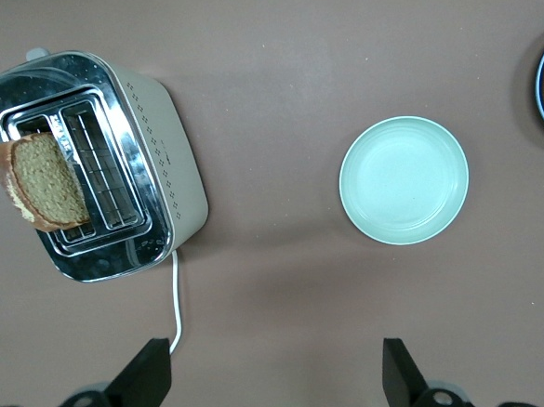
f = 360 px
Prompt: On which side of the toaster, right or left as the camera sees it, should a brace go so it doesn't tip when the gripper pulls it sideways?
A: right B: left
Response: A

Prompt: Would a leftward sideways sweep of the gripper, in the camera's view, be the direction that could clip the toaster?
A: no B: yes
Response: B

